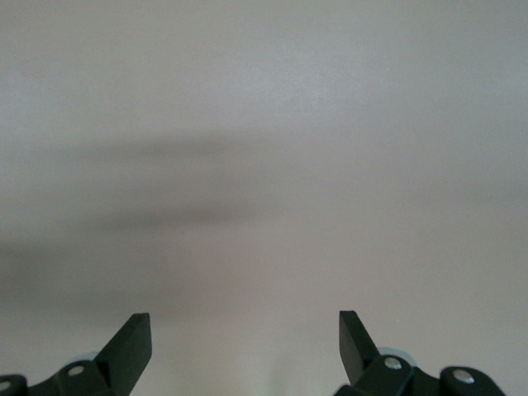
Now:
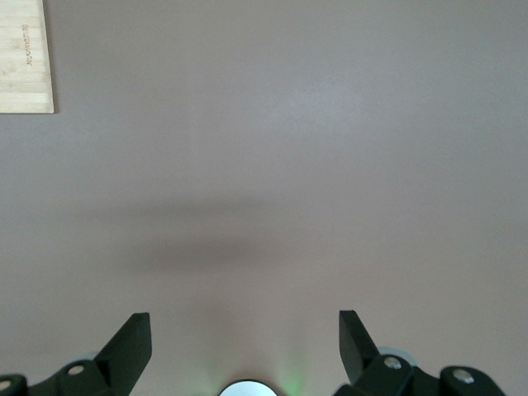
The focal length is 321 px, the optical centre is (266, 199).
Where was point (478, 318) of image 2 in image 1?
[470, 359]
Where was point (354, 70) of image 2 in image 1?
[347, 87]
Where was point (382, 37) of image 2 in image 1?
[383, 46]
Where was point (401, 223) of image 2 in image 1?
[396, 265]
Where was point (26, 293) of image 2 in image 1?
out of view
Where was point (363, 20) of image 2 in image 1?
[361, 22]
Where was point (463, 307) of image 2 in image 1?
[456, 348]
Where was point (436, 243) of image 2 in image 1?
[433, 285]
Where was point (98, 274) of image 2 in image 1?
[36, 330]
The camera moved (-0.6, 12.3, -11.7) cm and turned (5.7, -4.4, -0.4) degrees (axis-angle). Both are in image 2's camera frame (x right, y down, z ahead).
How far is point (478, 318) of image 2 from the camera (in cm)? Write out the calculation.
Match in image 1: (470, 359)
Lens distortion: small
With the camera's turn undone = (470, 359) rotated by (-5.7, 4.4, 0.4) degrees = (519, 414)
Shift in y = 414 − 318 = 96 px
Pixels from centre = 414 − 199 = 215 px
Depth = (focal length × move down − pixels from centre × move ahead) / shift = (321 × 12.3 − 215 × (-11.7)) / 96 = (3948.3 − (-2515.5)) / 96 = 6463.8 / 96 = 67.3 cm
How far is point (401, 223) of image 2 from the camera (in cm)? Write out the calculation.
Match in image 1: (396, 265)
Lens distortion: small
With the camera's turn undone = (396, 265) rotated by (-5.7, 4.4, 0.4) degrees = (429, 303)
Shift in y = 303 − 223 = 80 px
Pixels from centre = 303 − 199 = 104 px
Depth = (focal length × move down − pixels from centre × move ahead) / shift = (321 × 12.3 − 104 × (-11.7)) / 80 = (3948.3 − (-1216.8)) / 80 = 5165.1 / 80 = 64.6 cm
